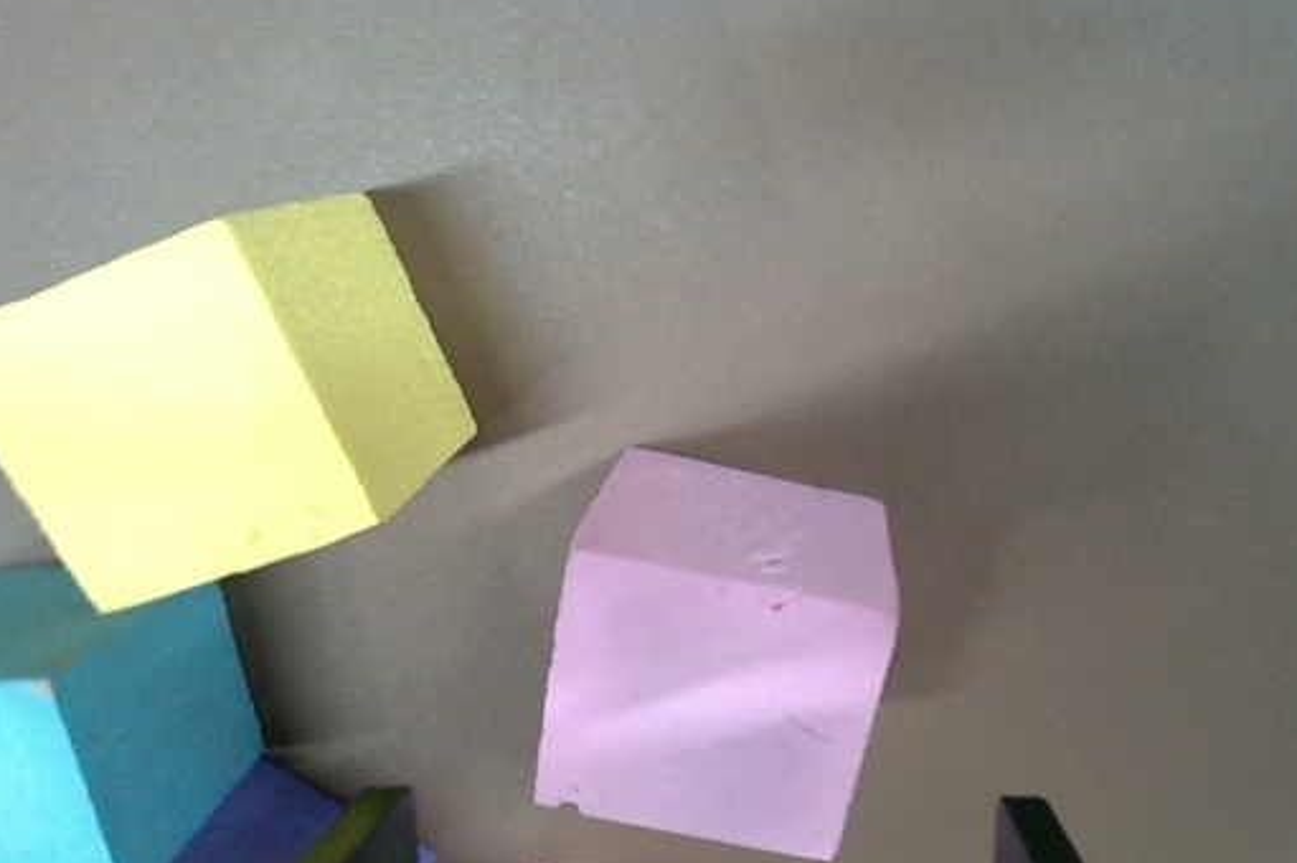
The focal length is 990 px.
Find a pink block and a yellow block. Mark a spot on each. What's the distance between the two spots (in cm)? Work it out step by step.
Pink block: at (724, 640), depth ≈ 18.8 cm
Yellow block: at (211, 407), depth ≈ 17.5 cm
Difference in the image plane ≈ 10.1 cm
Depth difference = 18.8 - 17.5 = 1.3 cm
Total distance = sqrt(difference in the image plane^2 + depth difference^2) = sqrt(10.1^2 + 1.3^2) = 10.2 cm
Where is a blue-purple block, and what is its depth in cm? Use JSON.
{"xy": [272, 818], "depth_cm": 25.9}
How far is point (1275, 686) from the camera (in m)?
0.255
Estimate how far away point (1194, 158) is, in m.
0.212
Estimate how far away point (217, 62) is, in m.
0.211
